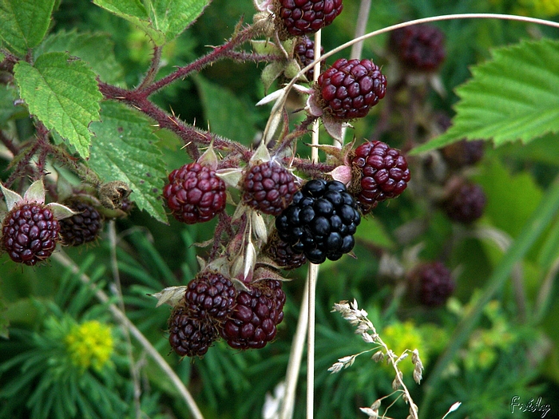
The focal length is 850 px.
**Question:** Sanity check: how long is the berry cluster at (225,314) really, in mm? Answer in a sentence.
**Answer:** The actual length of the berry cluster at (225,314) is close to 26 millimetres.

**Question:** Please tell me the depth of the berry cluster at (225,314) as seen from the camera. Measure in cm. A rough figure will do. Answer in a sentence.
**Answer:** The camera is separated from the berry cluster at (225,314) by 19 centimetres.

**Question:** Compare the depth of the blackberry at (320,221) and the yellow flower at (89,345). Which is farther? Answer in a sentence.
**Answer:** Comparing the yellow flower at (89,345) and the blackberry at (320,221), the more distant object is the yellow flower.

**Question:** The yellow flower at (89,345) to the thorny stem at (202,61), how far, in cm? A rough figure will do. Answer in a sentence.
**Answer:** Measured in 3D, the distance from the yellow flower at (89,345) to the thorny stem at (202,61) is 10 centimetres.

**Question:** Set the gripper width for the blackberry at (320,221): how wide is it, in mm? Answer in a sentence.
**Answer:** The blackberry at (320,221) is approximately 17 millimetres in width.

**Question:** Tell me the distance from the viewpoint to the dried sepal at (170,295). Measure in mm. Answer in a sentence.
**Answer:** Measured from the camera, the dried sepal at (170,295) is 195 millimetres away.

